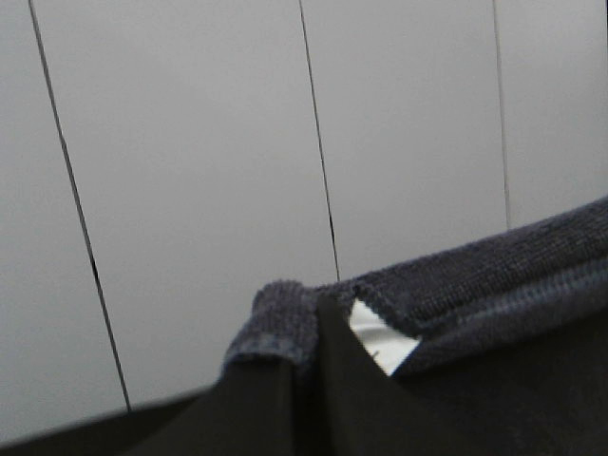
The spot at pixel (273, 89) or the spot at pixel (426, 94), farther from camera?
The spot at pixel (426, 94).
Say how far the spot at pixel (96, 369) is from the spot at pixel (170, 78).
47.4 centimeters.
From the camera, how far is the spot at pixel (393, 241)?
94.0 centimeters.
